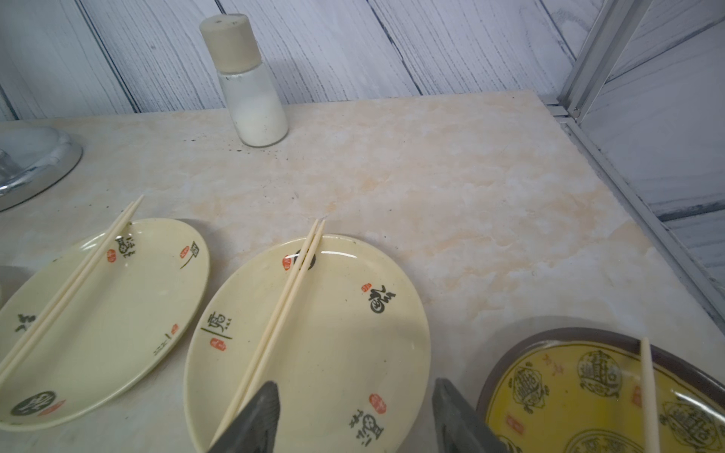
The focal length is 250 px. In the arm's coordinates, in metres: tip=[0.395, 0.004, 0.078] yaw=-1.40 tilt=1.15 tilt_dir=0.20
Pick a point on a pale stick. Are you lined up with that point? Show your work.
Pale stick: pixel (647, 392)
Going straight down, the gripper lands at: (366, 412)
Offset right in the picture ≈ 0.142 m
Offset up in the picture ≈ 0.007 m
Picture right, in the arm's axes = (cos(yaw), sin(yaw)) = (cos(-1.40), sin(-1.40)) = (0.170, -0.985)
Picture up, in the arm's axes = (-sin(yaw), cos(yaw)) = (0.985, 0.170)
Move = offset right × picture right + offset up × picture up = 0.142 × (0.170, -0.985) + 0.007 × (0.985, 0.170) = (0.031, -0.139) m
Goal = tip + move = (0.395, 0.004) + (0.031, -0.139) = (0.426, -0.135) m
Length of the move = √(0.031² + (-0.139)²) = 0.142 m
Lined up (within 0.02 m)? 0.142 ≥ 0.02, so no
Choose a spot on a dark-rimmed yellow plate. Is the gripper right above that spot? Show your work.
Dark-rimmed yellow plate: pixel (557, 408)
Going straight down, the gripper lands at: (366, 412)
Offset right in the picture ≈ 0.104 m
Offset up in the picture ≈ 0.001 m
Picture right, in the arm's axes = (cos(yaw), sin(yaw)) = (cos(-1.40), sin(-1.40)) = (0.170, -0.985)
Picture up, in the arm's axes = (-sin(yaw), cos(yaw)) = (0.985, 0.170)
Move = offset right × picture right + offset up × picture up = 0.104 × (0.170, -0.985) + 0.001 × (0.985, 0.170) = (0.019, -0.102) m
Goal = tip + move = (0.395, 0.004) + (0.019, -0.102) = (0.414, -0.098) m
Length of the move = √(0.019² + (-0.102)²) = 0.104 m
Lined up (within 0.02 m)? 0.104 ≥ 0.02, so no
